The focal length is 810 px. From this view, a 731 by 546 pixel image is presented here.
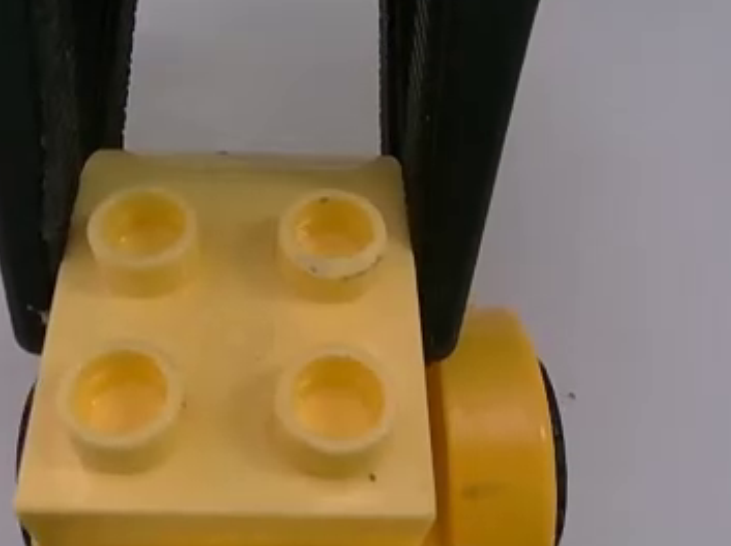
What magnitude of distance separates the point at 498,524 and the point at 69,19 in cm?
6.3

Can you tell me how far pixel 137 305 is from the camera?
69 mm

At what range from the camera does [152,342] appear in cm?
6.7

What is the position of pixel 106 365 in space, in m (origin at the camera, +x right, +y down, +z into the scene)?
(-0.021, 0.007, 0.063)

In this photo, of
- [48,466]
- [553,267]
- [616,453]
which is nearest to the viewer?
[48,466]

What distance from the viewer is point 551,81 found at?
0.180 metres

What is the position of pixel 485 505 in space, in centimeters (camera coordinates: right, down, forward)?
(1.2, 2.3, 8.1)

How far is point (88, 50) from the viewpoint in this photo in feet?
0.299

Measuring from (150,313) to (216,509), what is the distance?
0.73 inches

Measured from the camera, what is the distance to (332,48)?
185mm

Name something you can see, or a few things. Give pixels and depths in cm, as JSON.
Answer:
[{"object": "car", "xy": [493, 451], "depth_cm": 8.1}]

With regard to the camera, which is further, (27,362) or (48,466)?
(27,362)

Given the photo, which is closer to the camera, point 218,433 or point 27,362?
point 218,433

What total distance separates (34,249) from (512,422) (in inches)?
1.94

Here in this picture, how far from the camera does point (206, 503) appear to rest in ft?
0.196

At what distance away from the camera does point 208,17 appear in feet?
0.632

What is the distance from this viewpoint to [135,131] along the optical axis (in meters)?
0.164

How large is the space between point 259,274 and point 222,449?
1.7 cm
